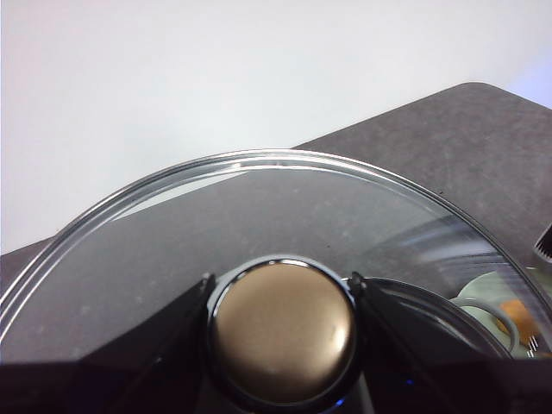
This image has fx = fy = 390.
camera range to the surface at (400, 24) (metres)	0.798
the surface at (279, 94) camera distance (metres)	0.767
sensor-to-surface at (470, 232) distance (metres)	0.177
